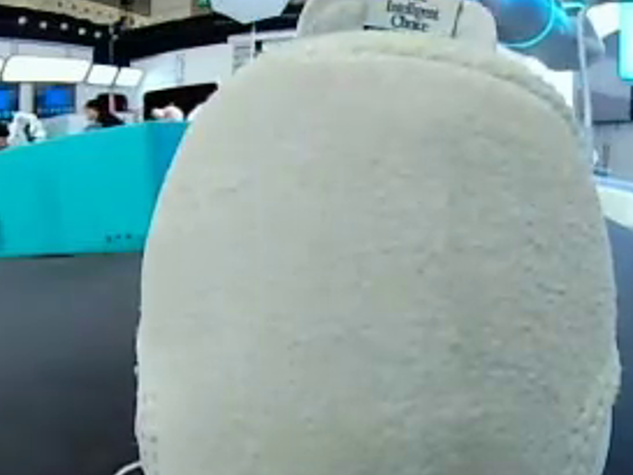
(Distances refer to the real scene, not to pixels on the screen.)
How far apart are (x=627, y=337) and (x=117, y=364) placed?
0.322 m

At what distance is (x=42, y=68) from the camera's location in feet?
20.645

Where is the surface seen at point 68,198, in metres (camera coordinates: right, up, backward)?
(-0.281, 0.059, -0.512)

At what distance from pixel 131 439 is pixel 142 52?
8.150 metres

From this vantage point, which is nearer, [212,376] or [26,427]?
[212,376]

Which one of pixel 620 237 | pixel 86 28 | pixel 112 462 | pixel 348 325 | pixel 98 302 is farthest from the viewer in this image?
pixel 86 28

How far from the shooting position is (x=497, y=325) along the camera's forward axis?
52mm

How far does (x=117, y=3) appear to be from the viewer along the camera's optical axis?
728.0 centimetres

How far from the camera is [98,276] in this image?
422 mm

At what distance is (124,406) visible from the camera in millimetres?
206

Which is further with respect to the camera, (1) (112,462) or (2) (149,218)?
(2) (149,218)

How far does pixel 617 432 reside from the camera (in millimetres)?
174

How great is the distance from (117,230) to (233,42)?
23.263ft

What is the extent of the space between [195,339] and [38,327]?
0.312 metres

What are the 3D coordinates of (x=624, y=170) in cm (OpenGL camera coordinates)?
(339.4, 95.8, -475.8)

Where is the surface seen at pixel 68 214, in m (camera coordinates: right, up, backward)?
(-0.284, 0.041, -0.517)

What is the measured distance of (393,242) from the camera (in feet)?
0.182

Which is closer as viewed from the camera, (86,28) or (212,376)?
(212,376)

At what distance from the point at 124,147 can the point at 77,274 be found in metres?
0.139

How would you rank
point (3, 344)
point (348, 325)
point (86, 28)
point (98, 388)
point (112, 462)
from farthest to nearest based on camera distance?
point (86, 28) > point (3, 344) > point (98, 388) > point (112, 462) > point (348, 325)

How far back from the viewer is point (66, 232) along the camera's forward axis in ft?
1.717

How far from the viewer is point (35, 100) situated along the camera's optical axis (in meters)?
6.271
